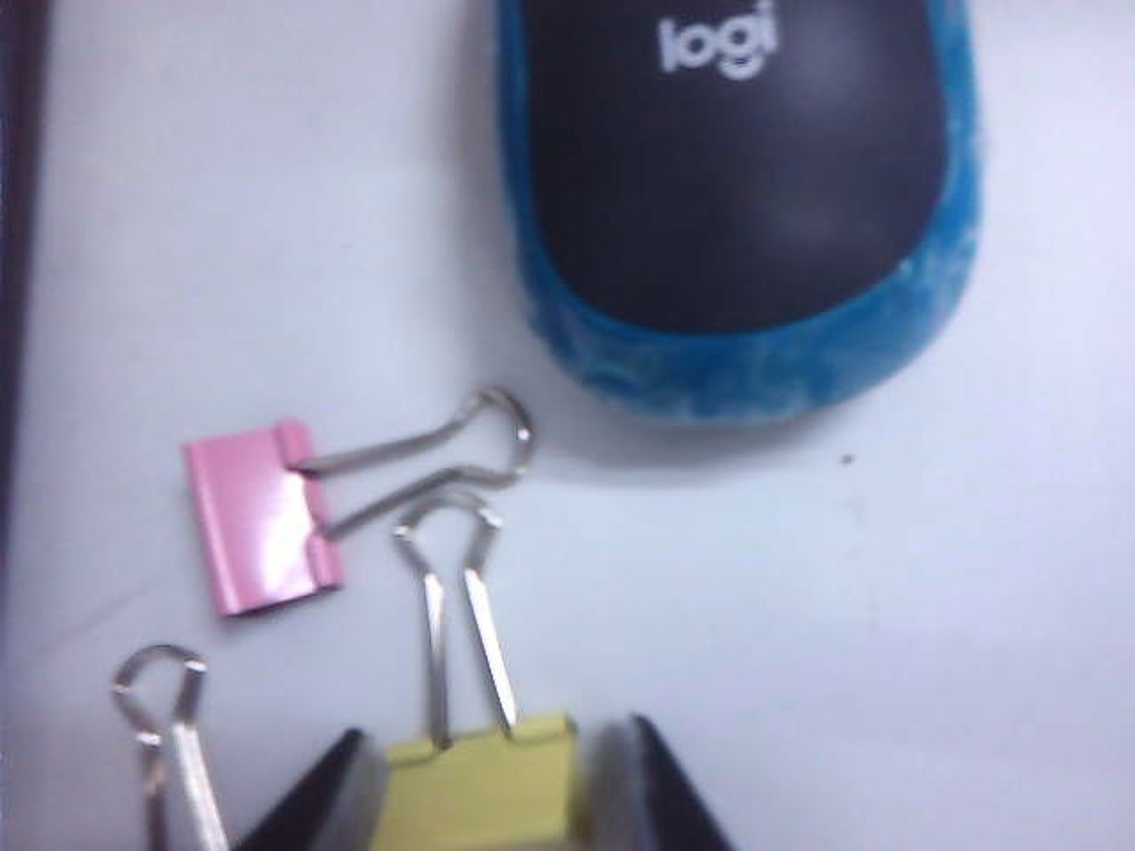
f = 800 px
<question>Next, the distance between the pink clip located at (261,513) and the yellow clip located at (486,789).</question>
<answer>Around 4.9 cm.</answer>
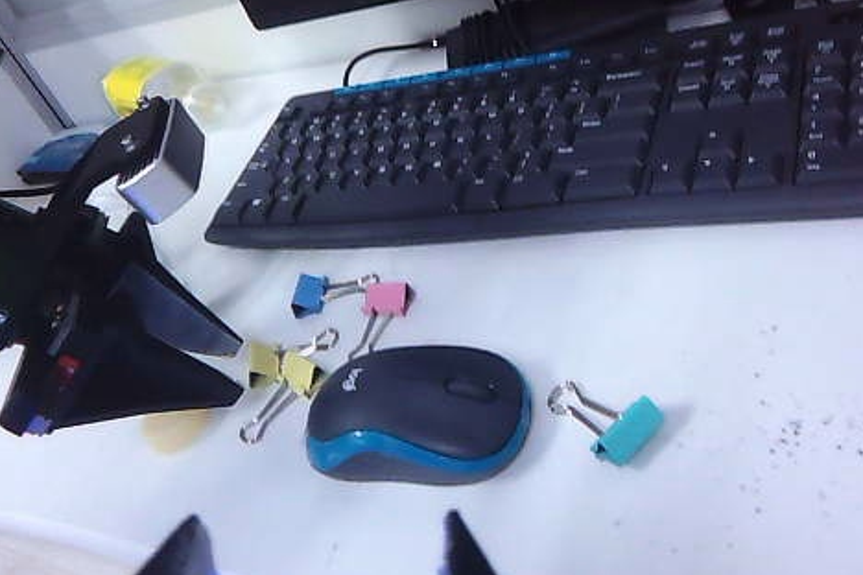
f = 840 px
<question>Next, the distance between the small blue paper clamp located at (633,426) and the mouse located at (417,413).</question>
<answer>Around 8.1 cm.</answer>
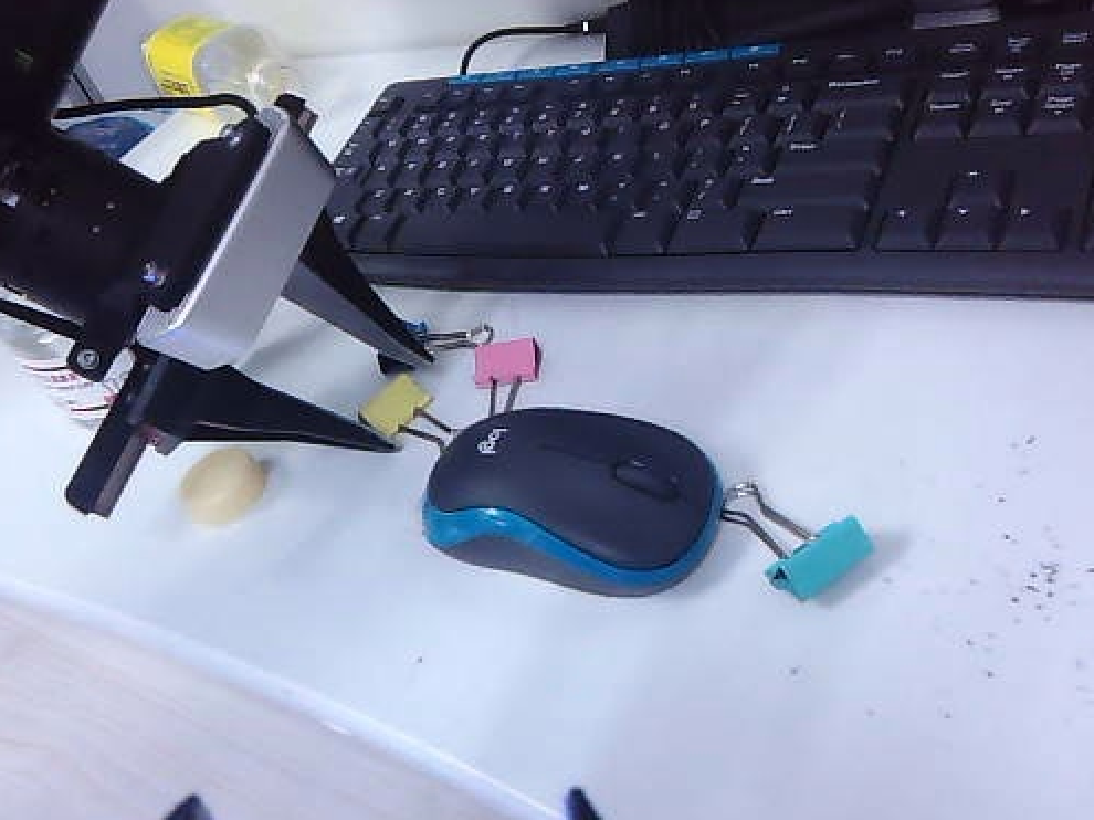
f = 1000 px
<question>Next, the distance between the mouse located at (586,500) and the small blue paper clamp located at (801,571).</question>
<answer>Around 6.3 cm.</answer>
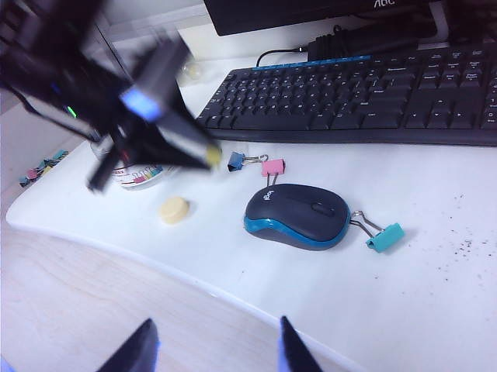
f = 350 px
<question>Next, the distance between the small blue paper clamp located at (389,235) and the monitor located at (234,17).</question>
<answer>Around 41.3 cm.</answer>
